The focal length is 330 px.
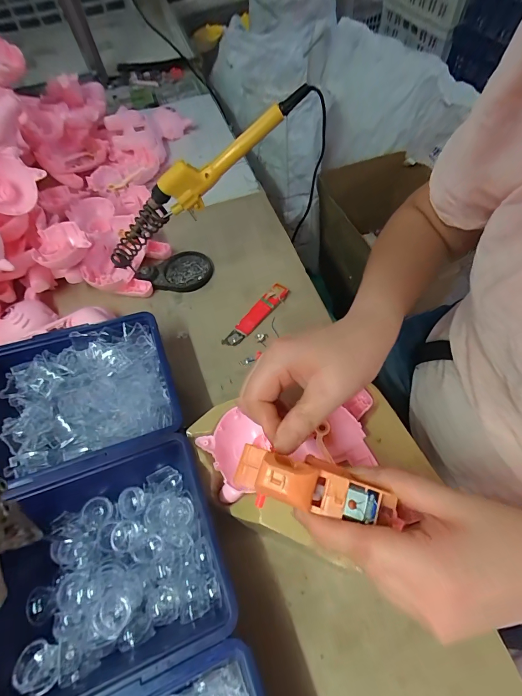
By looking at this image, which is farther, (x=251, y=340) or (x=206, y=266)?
(x=206, y=266)

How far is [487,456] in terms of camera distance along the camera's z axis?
30.3 centimetres

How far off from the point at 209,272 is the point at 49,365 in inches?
8.65

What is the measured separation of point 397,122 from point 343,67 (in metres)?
0.204

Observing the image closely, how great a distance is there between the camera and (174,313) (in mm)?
427

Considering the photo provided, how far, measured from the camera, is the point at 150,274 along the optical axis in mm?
437

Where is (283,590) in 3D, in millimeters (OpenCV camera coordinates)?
(18, 197, 269)

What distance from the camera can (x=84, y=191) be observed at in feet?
1.680

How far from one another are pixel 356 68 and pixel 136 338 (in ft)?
3.168

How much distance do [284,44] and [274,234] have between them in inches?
28.82

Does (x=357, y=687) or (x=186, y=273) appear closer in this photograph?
(x=357, y=687)

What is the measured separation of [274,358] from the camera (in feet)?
0.702

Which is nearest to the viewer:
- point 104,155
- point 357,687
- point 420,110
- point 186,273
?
point 357,687

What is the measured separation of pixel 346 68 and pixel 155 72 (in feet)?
1.600

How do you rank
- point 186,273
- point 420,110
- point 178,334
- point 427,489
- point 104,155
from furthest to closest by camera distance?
1. point 420,110
2. point 104,155
3. point 186,273
4. point 178,334
5. point 427,489

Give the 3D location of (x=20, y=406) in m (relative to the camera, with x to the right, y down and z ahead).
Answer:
(-0.223, 0.054, 0.306)

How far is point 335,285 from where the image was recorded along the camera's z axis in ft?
2.814

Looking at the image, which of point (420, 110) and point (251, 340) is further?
point (420, 110)

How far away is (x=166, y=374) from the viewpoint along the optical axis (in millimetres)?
334

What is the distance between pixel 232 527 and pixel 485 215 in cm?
33.9

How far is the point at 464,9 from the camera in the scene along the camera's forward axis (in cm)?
144.6

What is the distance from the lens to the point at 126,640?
0.779 ft

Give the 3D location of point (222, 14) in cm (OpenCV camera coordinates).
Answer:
(-15.1, -130.9, 129.9)
